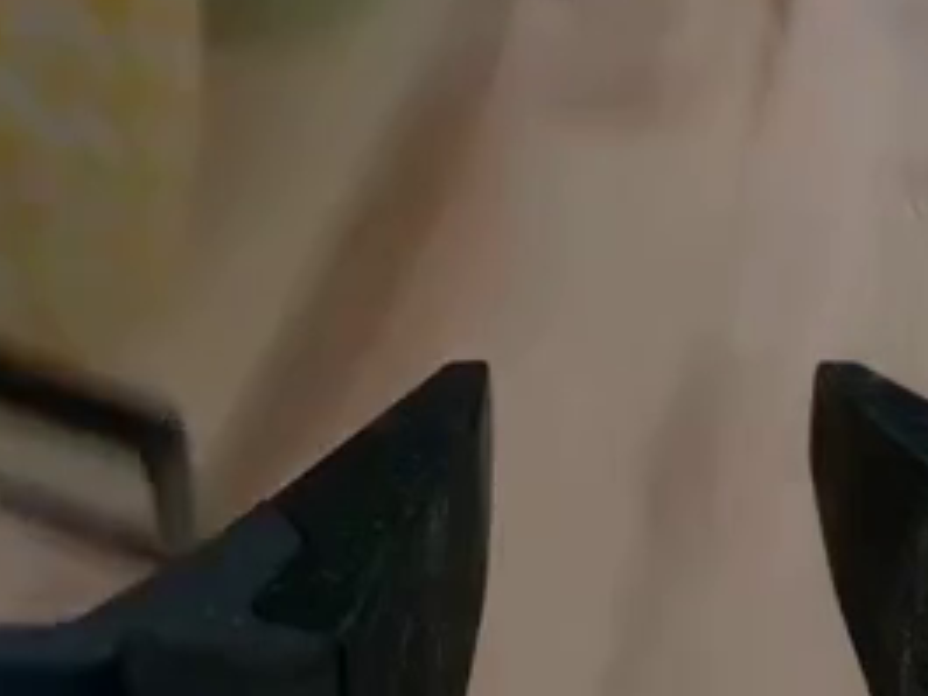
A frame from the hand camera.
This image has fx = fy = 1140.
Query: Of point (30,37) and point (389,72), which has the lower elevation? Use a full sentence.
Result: Of point (30,37) and point (389,72), point (389,72) is lower.
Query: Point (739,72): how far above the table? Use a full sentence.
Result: Relative to the table, the height of point (739,72) is 0.0 cm.
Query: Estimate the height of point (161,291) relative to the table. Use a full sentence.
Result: Relative to the table, the height of point (161,291) is 15.0 cm.
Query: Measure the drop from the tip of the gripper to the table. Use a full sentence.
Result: The tool tip's height over the table is 25.8 cm.
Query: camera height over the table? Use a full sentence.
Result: The lens's height over the table is 35.1 cm.
